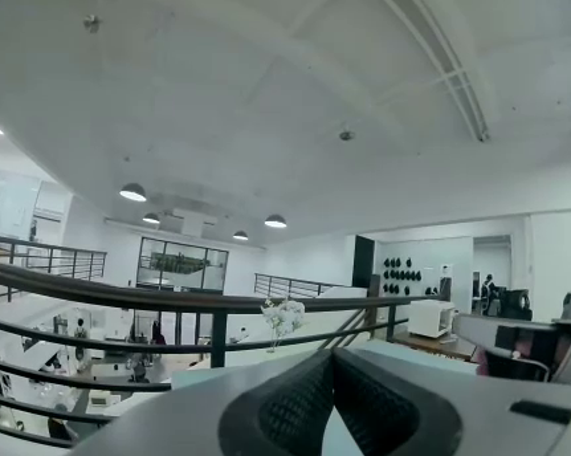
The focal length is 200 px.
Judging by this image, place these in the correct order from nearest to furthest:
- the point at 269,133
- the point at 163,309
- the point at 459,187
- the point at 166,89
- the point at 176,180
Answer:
the point at 163,309, the point at 459,187, the point at 166,89, the point at 269,133, the point at 176,180

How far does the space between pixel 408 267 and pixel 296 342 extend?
4.439m

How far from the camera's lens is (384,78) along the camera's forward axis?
196.2 centimetres

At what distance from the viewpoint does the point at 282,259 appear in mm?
6195

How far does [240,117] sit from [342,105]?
5.349 ft

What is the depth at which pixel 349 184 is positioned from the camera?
13.582 feet

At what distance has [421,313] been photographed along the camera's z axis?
1.216 m

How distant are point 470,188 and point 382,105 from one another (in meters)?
1.733

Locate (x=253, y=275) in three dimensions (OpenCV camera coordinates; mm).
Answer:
(-1133, 1625, 6925)

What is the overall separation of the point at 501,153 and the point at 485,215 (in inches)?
38.26

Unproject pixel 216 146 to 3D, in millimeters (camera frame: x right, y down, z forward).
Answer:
(-1399, -1622, 3914)

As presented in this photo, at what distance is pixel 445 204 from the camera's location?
7.784ft

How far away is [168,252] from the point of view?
6549 millimetres

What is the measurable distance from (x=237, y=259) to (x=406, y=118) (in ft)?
20.117

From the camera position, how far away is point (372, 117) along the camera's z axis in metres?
2.506

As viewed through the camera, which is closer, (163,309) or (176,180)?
(163,309)

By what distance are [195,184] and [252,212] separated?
1.999 m

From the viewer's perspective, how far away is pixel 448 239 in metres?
3.530

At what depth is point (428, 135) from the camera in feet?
8.309

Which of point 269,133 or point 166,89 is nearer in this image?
point 166,89

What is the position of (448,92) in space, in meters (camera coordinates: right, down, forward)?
(1.902, -1.768, 1.731)

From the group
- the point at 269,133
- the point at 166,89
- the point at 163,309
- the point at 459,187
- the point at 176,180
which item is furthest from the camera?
the point at 176,180

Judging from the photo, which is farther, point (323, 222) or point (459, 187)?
point (323, 222)
